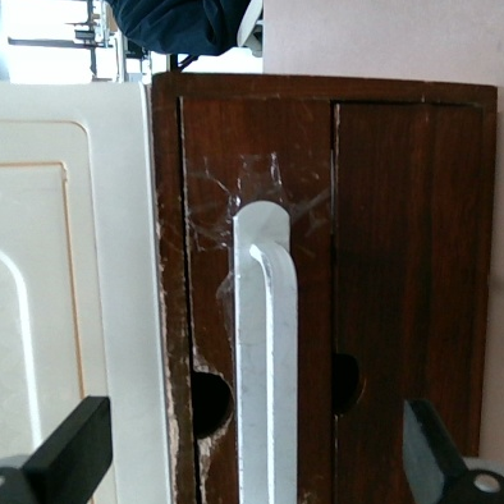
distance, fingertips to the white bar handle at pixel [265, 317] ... 96 mm
